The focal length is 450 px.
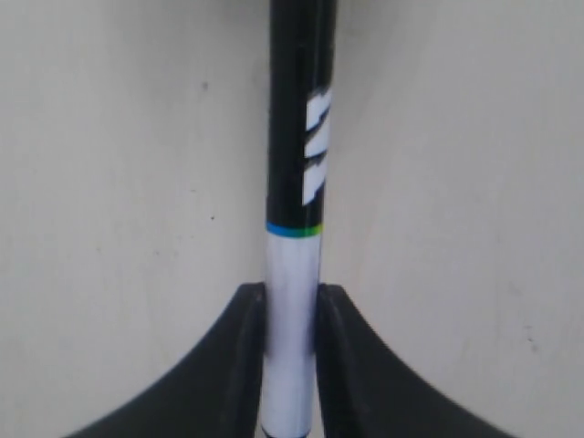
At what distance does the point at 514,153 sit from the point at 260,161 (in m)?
0.08

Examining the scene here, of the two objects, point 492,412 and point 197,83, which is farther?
point 492,412

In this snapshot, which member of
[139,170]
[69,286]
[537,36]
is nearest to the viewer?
[537,36]

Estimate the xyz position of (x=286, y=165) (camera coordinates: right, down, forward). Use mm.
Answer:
(-1, -7, 100)

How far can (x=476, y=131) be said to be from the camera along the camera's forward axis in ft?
0.46

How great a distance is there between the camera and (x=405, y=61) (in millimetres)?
135

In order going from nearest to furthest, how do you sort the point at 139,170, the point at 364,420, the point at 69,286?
the point at 364,420 < the point at 139,170 < the point at 69,286

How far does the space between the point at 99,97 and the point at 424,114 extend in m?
0.10

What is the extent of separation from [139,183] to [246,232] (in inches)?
1.62

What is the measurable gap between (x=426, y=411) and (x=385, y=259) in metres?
0.10

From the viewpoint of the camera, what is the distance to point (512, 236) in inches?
6.03

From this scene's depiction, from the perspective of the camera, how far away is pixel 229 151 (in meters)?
0.15

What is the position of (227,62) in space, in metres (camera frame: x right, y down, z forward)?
(-0.019, -0.042, 0.139)

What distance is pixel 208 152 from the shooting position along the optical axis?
151mm

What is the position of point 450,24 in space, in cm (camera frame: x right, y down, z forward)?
(4.6, -5.0, 13.0)

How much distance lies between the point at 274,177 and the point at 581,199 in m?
0.11

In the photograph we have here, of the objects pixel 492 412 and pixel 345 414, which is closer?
pixel 345 414

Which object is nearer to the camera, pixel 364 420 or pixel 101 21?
pixel 364 420

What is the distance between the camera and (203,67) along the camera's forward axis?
14.0 centimetres

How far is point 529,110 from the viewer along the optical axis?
137 mm

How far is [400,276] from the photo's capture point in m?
0.16

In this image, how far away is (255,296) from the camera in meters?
0.11

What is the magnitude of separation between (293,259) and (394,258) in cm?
6.5
